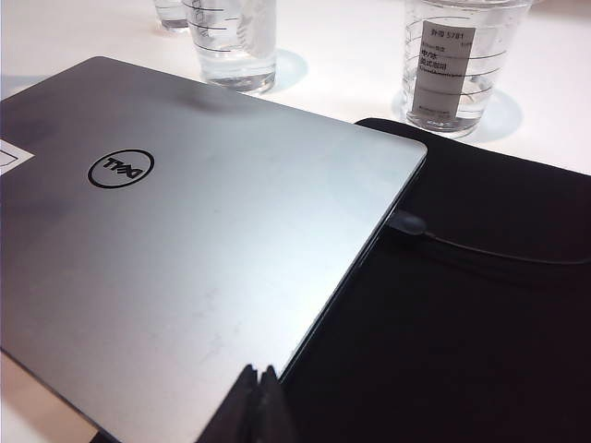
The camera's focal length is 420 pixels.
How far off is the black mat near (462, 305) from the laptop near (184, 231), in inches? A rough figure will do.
I'd say 6 in.
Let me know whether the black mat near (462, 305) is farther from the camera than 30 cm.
No
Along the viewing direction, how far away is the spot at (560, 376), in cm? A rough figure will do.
The camera is 18 cm from the spot at (560, 376).
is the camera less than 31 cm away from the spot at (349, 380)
Yes
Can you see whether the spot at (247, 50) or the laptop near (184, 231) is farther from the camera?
The spot at (247, 50) is more distant.
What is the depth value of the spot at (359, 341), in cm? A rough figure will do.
19 cm or so.
